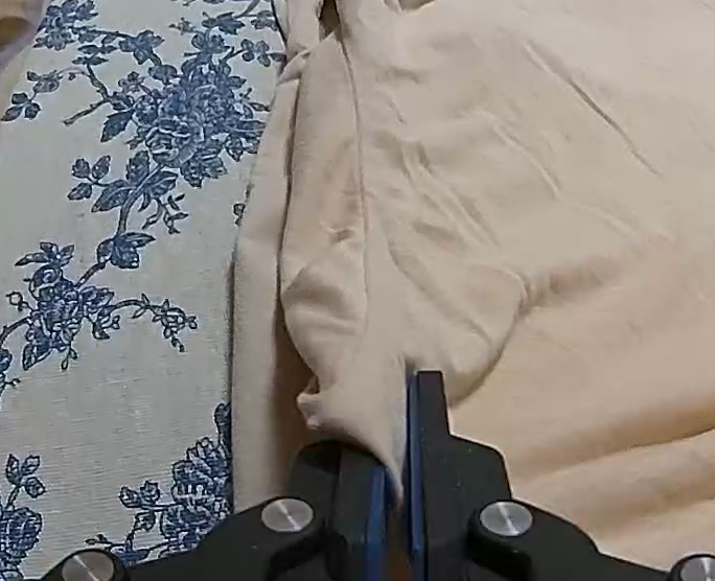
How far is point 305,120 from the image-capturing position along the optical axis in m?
0.188

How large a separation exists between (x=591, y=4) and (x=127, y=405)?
0.302 meters

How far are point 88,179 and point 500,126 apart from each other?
0.143 metres

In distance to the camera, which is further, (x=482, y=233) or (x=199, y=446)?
(x=482, y=233)

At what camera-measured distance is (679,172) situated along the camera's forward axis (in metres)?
0.219

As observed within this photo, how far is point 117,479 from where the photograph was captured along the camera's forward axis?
142mm

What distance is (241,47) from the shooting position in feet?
0.847

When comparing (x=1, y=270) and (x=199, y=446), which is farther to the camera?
(x=1, y=270)

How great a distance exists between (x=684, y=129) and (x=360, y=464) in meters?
0.218

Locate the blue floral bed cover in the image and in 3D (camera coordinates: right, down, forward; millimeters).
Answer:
(109, 212), at (-79, -23, 194)

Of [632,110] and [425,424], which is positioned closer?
[425,424]

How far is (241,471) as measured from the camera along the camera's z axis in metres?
0.138

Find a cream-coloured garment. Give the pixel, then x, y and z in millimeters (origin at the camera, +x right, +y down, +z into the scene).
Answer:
(684, 212), at (113, -26, 204)

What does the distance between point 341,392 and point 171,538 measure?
61 millimetres

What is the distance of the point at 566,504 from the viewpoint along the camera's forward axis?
0.435ft

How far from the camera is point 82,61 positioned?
0.243m

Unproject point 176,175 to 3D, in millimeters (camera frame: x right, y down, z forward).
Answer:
(-61, -37, 207)

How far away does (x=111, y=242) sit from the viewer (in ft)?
0.611

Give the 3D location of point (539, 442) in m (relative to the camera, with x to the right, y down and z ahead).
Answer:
(0.041, 0.035, 0.141)
